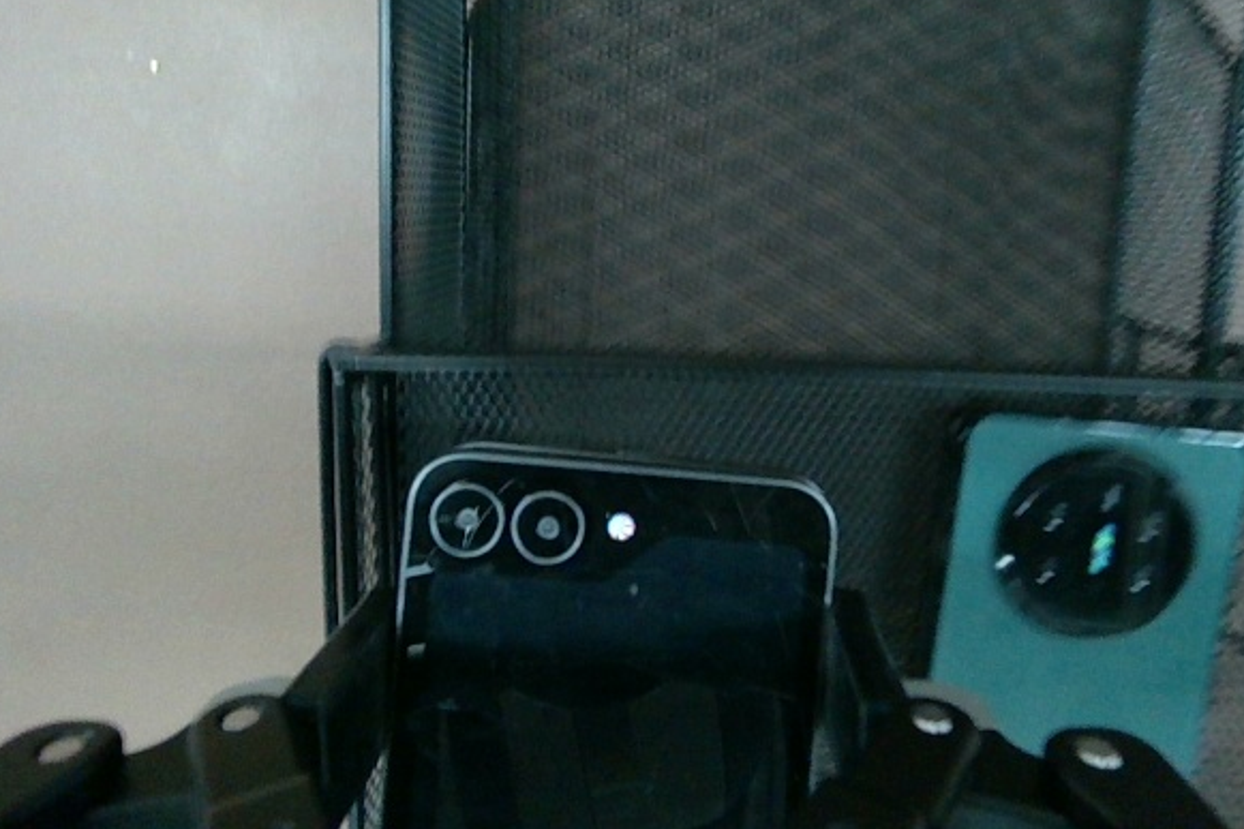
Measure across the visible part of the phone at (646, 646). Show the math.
True size ≈ 7.1 cm
Edges: (399, 632), (818, 657)
Size in pixels = √((818 − 399)² + (657 − 632)²) = 420 px
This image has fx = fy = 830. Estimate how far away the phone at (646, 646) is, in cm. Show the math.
Depth = focal length × true size / size in pixels = 830 × 7.1 / 420 = 14.0 cm
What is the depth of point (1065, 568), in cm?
19.5
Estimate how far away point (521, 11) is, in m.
0.306
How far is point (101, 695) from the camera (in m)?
0.340
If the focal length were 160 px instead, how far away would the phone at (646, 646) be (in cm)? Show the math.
Depth = focal length × true size / size in pixels = 160 × 7.1 / 420 = 2.7 cm
